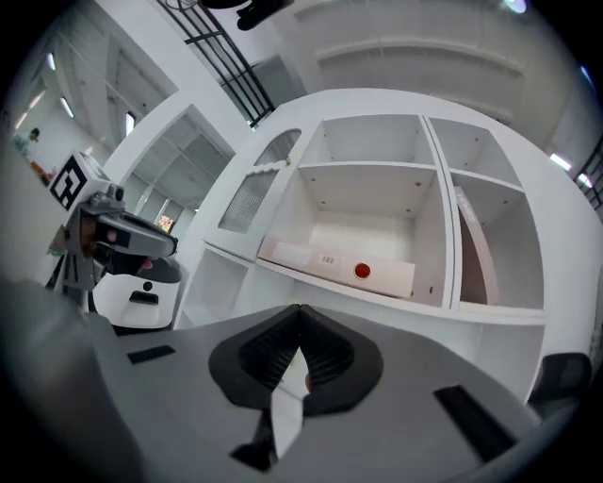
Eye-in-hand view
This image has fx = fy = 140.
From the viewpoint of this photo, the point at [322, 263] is 25.7 centimeters away.
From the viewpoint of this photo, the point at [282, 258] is 29.6 centimeters away.
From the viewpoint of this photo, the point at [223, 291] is 53.1 centimeters away.
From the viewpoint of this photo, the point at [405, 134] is 39.9 centimeters away.
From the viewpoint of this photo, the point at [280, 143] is 52.9 centimeters away.
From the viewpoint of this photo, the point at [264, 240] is 33.4 centimeters away.
